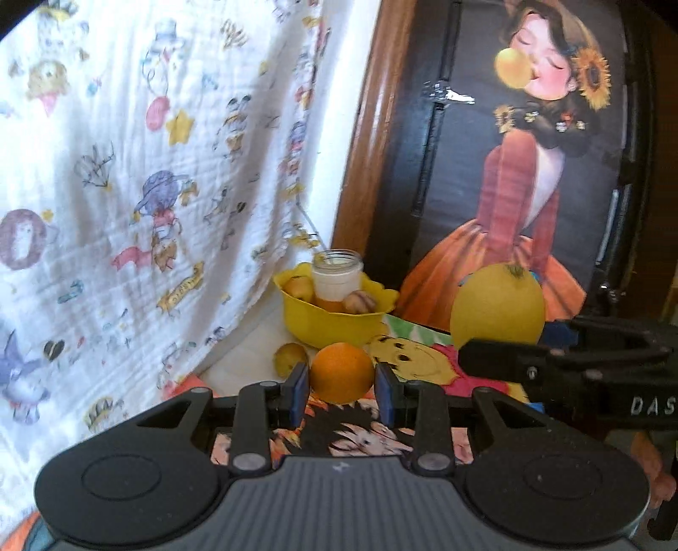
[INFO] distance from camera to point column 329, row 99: 55.7 cm
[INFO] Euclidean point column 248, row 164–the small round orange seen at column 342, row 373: 31.6 cm
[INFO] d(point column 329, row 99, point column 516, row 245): 61.8 cm
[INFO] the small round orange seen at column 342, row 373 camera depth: 13.8 cm
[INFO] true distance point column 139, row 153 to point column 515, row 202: 85.1 cm
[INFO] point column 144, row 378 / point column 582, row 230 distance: 104.1 cm
